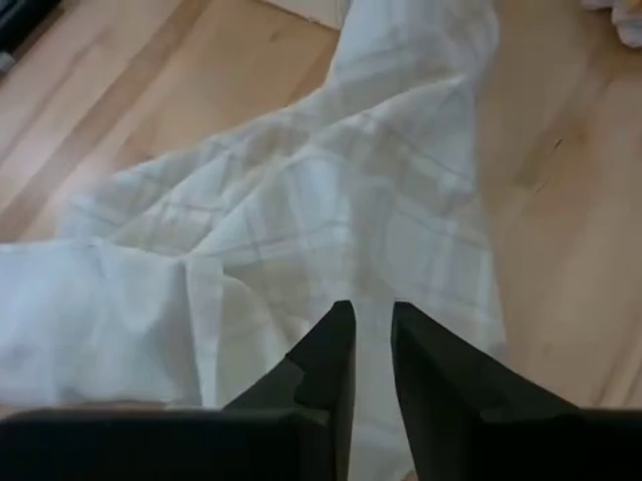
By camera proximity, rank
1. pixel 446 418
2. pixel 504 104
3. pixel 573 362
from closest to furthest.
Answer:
pixel 446 418
pixel 573 362
pixel 504 104

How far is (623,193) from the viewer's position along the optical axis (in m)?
0.27

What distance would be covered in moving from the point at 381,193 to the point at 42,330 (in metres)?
0.24

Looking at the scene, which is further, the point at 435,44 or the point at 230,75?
the point at 230,75

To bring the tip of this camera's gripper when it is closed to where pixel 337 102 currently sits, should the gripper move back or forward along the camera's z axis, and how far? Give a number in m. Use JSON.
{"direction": "forward", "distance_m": 0.154}

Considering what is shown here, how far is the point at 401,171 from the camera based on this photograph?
25.5 cm

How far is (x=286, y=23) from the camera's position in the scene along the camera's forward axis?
350 millimetres

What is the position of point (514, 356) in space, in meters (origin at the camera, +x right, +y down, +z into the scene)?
(0.112, 0.067, 0.247)

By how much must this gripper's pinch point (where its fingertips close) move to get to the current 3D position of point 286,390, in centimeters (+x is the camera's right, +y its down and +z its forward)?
(-1.8, 0.2, -4.7)

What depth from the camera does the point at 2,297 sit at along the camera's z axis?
11.78 inches

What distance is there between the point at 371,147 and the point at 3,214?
0.28m

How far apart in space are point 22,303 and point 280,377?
30.2 centimetres

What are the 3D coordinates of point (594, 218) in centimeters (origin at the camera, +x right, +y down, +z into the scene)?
(17.3, -1.4, 26.7)

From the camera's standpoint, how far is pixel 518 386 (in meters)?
0.06

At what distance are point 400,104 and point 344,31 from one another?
62 mm

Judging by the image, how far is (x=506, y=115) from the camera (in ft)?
0.98

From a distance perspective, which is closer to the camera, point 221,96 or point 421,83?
point 421,83

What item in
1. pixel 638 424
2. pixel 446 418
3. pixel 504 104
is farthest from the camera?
pixel 504 104

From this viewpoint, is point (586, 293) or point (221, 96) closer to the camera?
point (586, 293)

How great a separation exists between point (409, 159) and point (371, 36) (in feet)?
0.25

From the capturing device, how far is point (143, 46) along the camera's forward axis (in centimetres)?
36.1

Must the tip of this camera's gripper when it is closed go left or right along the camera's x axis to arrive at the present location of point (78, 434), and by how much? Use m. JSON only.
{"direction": "left", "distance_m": 0.033}

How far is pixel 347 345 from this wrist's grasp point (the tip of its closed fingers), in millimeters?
32

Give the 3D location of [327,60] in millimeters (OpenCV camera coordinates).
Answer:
(5, -138, 333)

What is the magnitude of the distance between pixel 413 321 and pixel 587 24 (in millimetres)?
336

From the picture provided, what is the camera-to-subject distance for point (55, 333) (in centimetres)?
28.6

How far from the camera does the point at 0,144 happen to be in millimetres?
344
